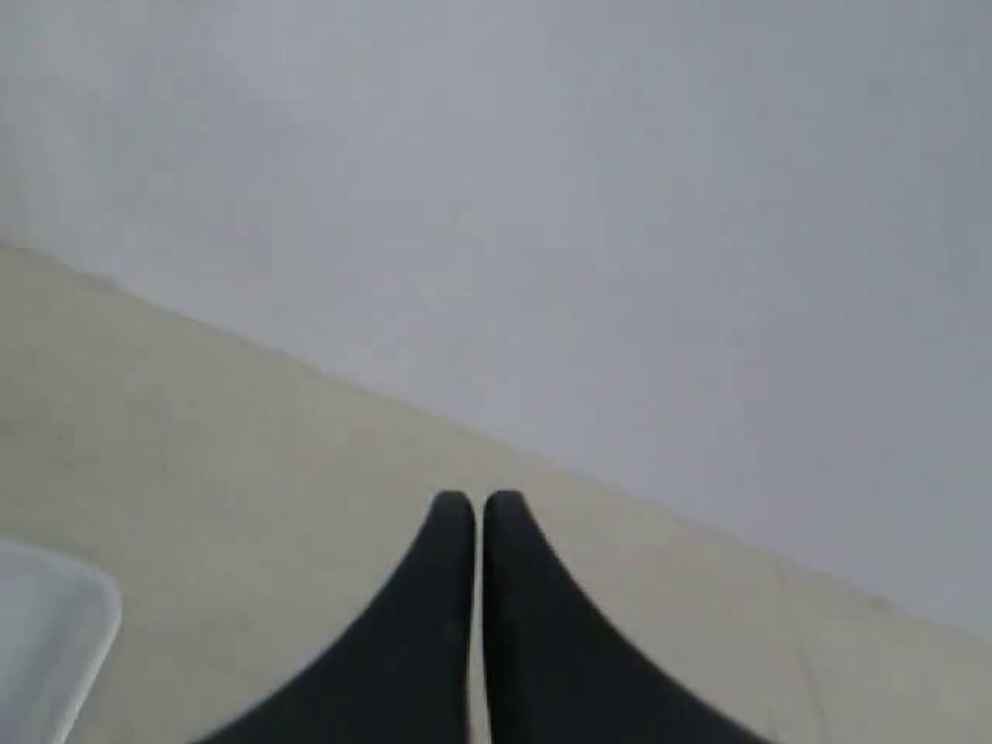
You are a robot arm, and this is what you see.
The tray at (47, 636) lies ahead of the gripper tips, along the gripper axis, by 0.202 m.
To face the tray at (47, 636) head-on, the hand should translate 0.215 m left and 0.194 m down.
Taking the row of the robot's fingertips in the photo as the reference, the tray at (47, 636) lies below it.
